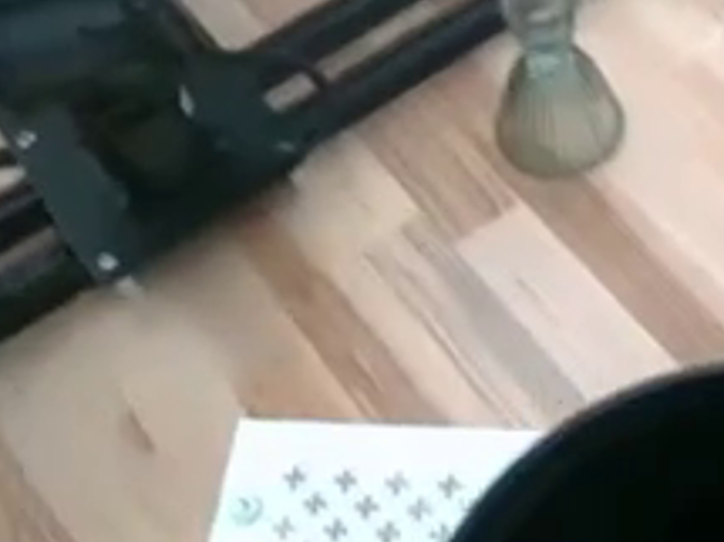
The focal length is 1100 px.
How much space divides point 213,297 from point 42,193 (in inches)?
4.29

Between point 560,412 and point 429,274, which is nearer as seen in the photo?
point 560,412

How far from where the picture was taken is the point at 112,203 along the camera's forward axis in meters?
0.604

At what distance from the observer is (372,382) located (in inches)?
21.04

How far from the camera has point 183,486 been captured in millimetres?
529

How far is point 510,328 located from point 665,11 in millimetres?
223

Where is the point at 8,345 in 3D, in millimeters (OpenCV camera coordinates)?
(-178, 40, 603)

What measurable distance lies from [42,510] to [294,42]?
0.954ft

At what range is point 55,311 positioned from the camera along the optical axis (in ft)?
1.996

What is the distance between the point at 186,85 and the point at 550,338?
0.784 feet

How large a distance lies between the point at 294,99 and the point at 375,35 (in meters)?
0.067

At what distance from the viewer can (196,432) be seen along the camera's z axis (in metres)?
0.544

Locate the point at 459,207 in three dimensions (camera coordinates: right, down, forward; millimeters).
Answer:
(53, -33, 581)

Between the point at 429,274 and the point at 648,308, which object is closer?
the point at 648,308

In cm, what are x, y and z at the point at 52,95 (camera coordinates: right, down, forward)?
(-13.0, -7.3, 51.4)

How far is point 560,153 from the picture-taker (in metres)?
0.570

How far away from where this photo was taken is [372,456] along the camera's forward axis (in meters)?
0.336

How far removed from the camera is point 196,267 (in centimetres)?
60.1

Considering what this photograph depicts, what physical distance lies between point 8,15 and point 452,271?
22.4cm

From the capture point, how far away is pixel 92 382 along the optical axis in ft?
1.892
